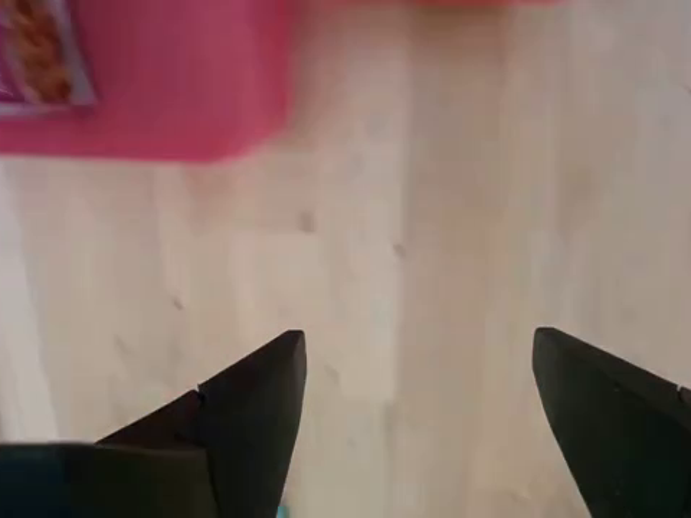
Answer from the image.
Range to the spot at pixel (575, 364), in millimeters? 84
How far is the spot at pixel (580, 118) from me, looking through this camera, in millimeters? 212
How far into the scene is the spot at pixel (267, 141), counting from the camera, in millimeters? 247
